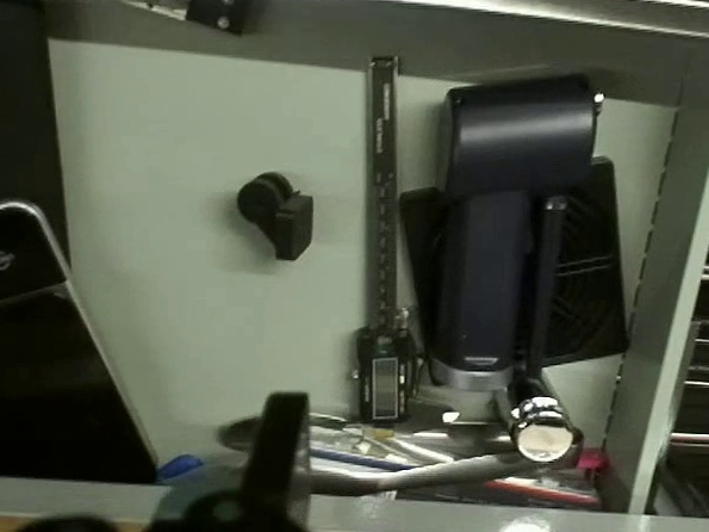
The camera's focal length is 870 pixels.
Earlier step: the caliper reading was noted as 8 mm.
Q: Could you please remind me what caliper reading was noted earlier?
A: 8 mm
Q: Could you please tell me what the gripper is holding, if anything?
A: Nothing that can be clearly seen.
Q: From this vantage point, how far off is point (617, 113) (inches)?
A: Approx. 19.9 in
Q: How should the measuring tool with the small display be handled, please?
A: Gently, without bending it or knocking its display.
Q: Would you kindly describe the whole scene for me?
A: The view shows a pale surface with metal edges, holding several mostly dark items. A measuring tool with a small display lies near the middle, with a small black object to its left and a bulky dark device with a shiny round end to its right. A mix of thin items, some of them blue and red, is gathered near the bottom.
